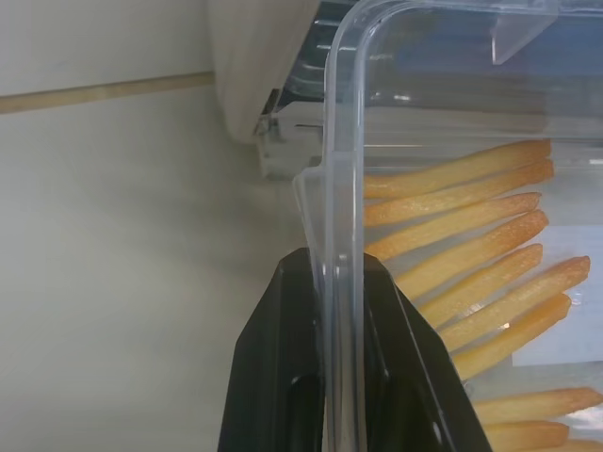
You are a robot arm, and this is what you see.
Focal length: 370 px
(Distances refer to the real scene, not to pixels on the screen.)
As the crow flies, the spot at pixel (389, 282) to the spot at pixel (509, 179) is 8.7 cm.
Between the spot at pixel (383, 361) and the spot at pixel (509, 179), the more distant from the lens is the spot at pixel (509, 179).
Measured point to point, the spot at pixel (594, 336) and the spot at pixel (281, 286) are 12.7 cm apart.
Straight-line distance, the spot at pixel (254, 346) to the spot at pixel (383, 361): 2.2 cm.
